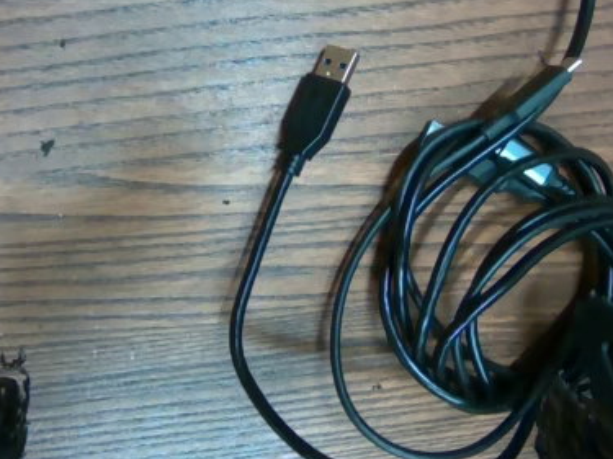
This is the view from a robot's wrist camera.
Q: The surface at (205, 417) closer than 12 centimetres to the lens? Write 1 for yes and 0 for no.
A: 0
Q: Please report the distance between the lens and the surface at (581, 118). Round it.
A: Approx. 22 centimetres.
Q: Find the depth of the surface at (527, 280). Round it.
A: Approx. 23 centimetres.
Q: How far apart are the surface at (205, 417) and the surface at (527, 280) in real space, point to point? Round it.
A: Approx. 14 centimetres.
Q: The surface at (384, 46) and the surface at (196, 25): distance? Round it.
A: Approx. 7 centimetres.
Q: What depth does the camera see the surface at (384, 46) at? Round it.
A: Approx. 20 centimetres.
